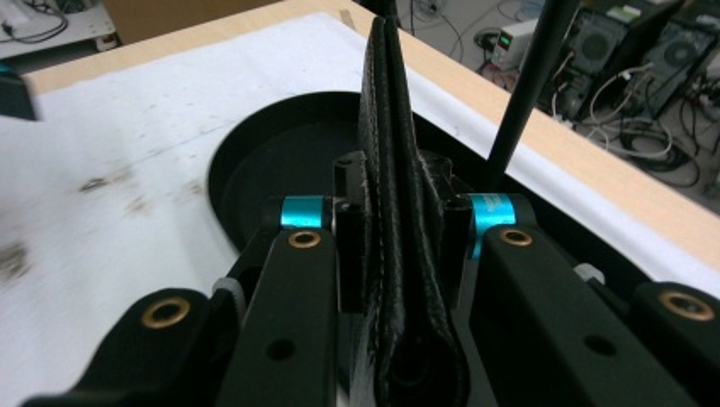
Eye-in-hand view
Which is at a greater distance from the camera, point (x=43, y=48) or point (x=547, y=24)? point (x=43, y=48)
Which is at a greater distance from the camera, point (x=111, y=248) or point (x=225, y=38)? point (x=225, y=38)
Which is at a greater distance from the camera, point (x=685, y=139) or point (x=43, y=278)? point (x=685, y=139)
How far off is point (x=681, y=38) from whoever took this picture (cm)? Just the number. 114.4
